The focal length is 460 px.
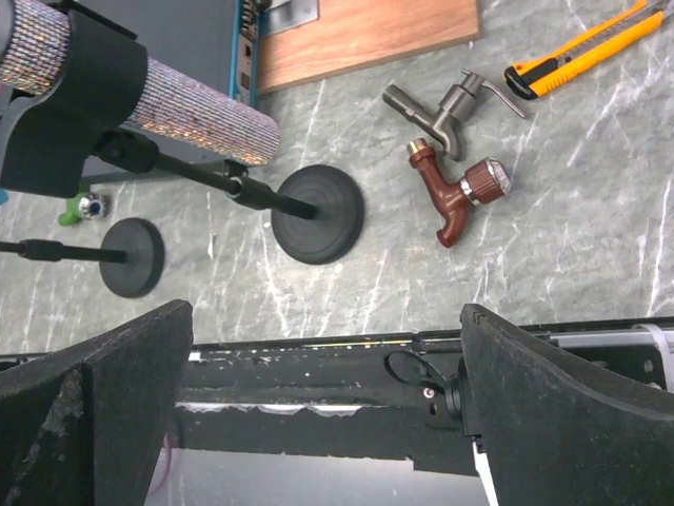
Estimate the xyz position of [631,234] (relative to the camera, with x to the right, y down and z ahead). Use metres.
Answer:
(0.250, -0.016, 0.383)

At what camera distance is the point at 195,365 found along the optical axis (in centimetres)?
57.0

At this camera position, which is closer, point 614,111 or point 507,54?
point 614,111

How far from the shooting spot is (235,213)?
22.08 inches

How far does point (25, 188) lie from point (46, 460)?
201 millimetres

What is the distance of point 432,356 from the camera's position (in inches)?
17.30

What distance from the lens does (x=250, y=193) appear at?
0.382 m

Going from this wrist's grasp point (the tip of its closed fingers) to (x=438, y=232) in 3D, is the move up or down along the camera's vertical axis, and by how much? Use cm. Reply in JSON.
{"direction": "up", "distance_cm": 3.8}

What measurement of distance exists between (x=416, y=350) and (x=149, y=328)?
0.366m

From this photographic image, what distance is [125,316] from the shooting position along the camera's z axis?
630 millimetres

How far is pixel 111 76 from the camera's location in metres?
0.214

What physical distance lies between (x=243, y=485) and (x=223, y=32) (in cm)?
51.4

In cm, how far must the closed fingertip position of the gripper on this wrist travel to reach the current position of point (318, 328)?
35.9

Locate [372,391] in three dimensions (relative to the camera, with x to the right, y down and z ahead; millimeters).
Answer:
(36, 142, 468)

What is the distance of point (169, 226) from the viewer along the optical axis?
607 millimetres

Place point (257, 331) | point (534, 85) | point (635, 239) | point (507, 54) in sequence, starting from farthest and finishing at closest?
point (257, 331) → point (507, 54) → point (534, 85) → point (635, 239)

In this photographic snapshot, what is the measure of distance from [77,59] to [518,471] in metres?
0.228

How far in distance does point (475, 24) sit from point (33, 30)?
38.4cm

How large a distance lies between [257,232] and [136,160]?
0.267 meters

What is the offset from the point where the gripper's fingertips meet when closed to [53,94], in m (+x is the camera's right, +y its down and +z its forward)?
(-0.122, -0.089, 0.054)

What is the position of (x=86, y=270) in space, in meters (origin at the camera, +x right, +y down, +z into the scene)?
(-0.367, 0.025, 0.669)

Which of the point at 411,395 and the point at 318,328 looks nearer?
the point at 411,395

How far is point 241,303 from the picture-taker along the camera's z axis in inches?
21.59

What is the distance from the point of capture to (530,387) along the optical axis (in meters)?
0.091

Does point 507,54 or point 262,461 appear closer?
point 507,54

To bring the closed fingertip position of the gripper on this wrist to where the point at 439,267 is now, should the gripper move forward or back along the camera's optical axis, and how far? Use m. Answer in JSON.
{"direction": "forward", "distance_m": 0.301}

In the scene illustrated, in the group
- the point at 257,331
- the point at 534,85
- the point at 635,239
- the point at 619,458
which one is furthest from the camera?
the point at 257,331
